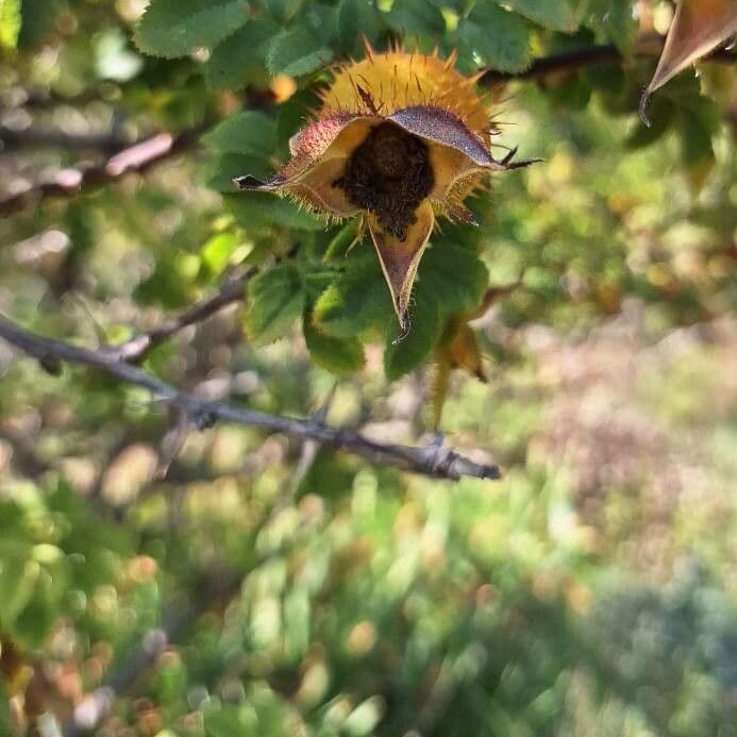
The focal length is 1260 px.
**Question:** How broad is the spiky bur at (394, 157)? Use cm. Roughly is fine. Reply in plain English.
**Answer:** The spiky bur at (394, 157) is approximately 2 centimetres in width.

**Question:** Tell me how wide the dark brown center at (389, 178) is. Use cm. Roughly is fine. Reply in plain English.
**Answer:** Edge to edge, the dark brown center at (389, 178) spans 1 centimetre.

